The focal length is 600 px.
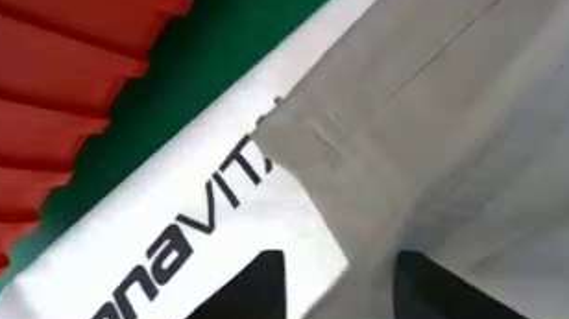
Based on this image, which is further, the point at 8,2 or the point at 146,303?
the point at 146,303

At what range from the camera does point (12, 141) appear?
0.231m

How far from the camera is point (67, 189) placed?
0.304 m

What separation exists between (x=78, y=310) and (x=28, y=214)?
53mm

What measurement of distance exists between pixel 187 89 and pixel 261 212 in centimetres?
6.9

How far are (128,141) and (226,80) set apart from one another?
0.202 ft

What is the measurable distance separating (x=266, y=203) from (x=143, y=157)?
74 mm

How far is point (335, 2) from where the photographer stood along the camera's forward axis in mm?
233

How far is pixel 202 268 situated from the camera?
0.253 m

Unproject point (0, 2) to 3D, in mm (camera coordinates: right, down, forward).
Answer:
(-88, -49, 185)

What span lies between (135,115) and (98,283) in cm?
8.2

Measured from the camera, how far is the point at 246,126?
25.0 centimetres

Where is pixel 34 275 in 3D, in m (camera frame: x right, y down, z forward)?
(-0.128, 0.060, 0.301)

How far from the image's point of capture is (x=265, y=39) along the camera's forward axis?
252mm

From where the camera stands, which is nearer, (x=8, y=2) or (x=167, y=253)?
(x=8, y=2)

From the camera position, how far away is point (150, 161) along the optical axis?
0.274 m

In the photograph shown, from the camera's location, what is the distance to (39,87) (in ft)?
0.725

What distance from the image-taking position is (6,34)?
0.194m

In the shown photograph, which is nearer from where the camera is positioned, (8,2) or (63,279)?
(8,2)

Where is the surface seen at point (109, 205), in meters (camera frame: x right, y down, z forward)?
(-0.083, 0.022, 0.283)

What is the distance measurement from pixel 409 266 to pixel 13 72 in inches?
6.50
